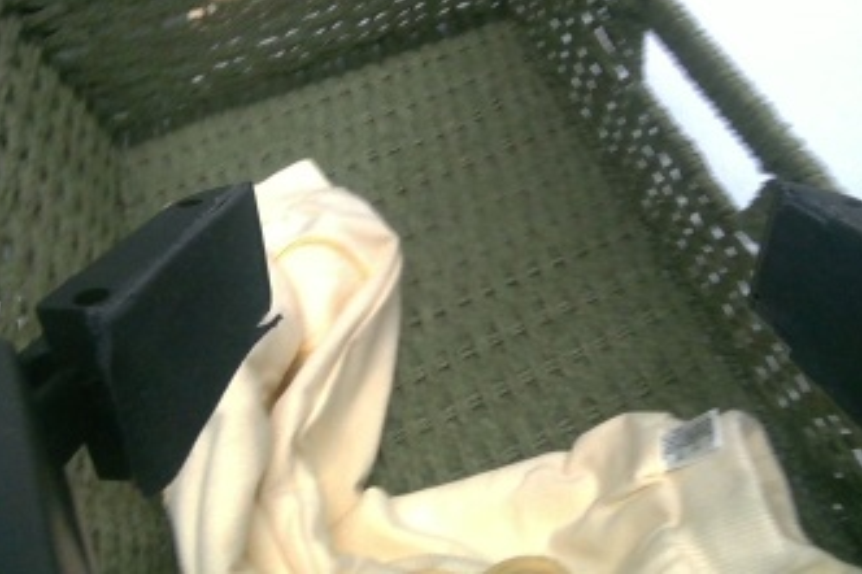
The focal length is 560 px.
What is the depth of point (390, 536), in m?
0.20
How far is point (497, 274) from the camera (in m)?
0.28
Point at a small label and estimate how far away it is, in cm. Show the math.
Pixel: (691, 440)
Opposite edges: (662, 454), (715, 426)
Span in the image = √((715 - 662)² + (454 - 426)²) = 60 px
True span ≈ 2.0 cm
Depth = focal length × true span / span in the image = 560 × 2.0 / 60 = 18.7 cm
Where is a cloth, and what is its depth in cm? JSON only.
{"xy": [312, 393], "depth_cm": 20.6}
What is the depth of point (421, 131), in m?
0.32
